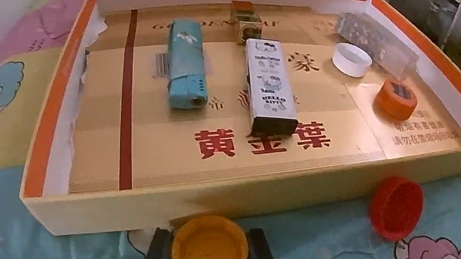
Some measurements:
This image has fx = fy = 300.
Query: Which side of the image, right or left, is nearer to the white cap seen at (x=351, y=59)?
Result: right
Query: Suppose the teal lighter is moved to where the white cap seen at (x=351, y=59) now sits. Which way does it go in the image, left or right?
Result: right
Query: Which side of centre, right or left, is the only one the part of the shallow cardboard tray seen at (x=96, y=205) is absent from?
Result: right
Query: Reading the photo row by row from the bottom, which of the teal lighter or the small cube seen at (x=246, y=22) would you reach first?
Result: the teal lighter
